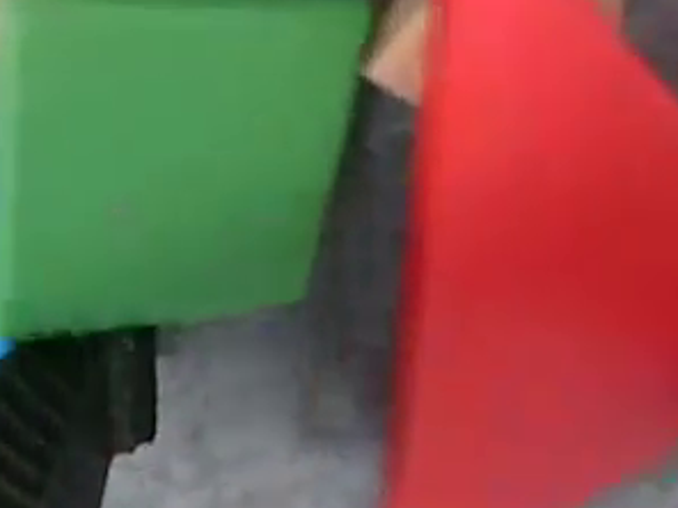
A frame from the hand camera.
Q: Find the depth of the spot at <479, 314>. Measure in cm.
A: around 11.3 centimeters
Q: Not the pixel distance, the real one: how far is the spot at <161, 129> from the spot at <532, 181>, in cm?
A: around 3.7 centimeters
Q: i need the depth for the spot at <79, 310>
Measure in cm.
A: around 10.8 centimeters
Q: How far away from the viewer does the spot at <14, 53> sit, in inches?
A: around 3.5 inches
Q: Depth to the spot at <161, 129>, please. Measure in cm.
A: around 9.9 centimeters
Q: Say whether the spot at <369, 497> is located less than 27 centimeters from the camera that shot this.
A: yes
